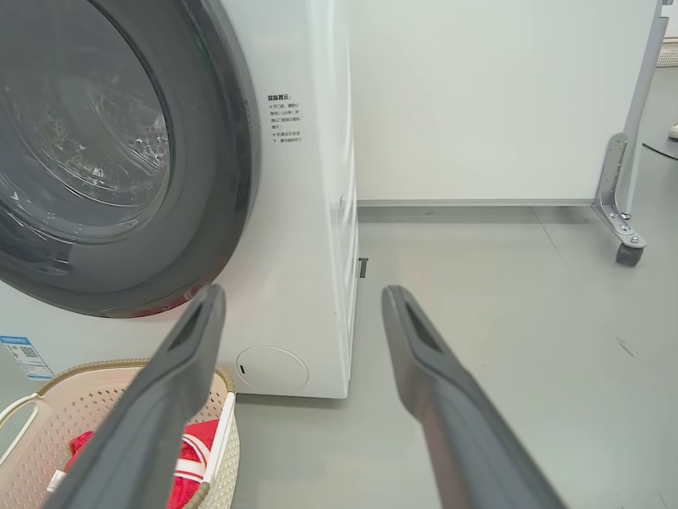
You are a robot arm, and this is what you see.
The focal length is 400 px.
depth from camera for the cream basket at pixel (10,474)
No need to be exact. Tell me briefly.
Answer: The z-distance from the camera to the cream basket at pixel (10,474) is 0.40 m.
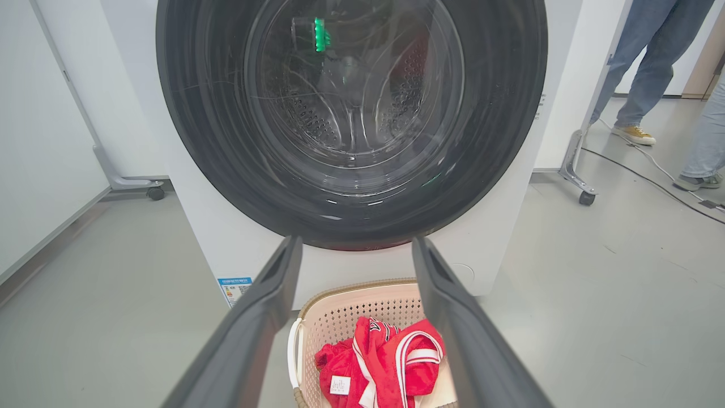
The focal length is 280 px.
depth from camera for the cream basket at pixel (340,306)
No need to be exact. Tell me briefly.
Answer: The z-distance from the camera to the cream basket at pixel (340,306) is 0.51 m.
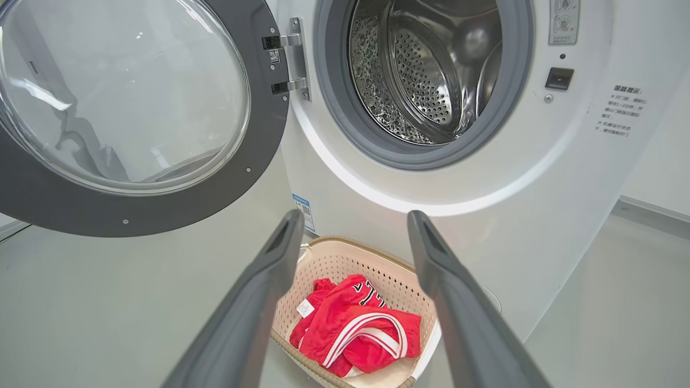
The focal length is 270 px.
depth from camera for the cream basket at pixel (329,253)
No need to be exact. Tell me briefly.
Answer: The z-distance from the camera to the cream basket at pixel (329,253) is 0.55 m.
